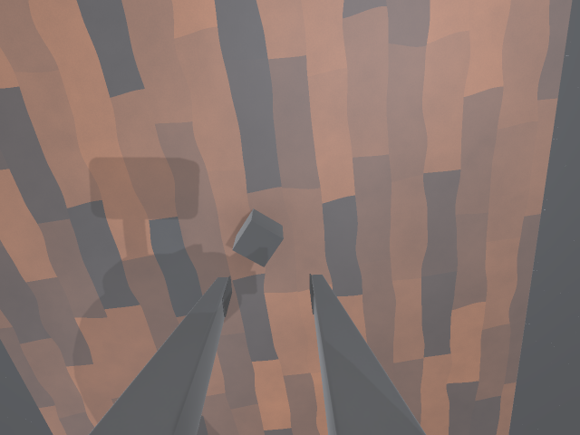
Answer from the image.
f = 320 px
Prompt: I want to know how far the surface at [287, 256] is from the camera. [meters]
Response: 0.28 m.

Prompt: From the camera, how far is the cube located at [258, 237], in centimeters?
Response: 24 cm.

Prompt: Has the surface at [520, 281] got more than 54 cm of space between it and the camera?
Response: No.

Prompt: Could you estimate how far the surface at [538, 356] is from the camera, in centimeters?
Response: 132 cm.

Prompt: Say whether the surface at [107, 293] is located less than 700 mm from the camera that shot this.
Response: Yes.

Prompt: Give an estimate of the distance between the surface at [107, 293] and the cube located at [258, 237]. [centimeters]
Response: 16 cm.

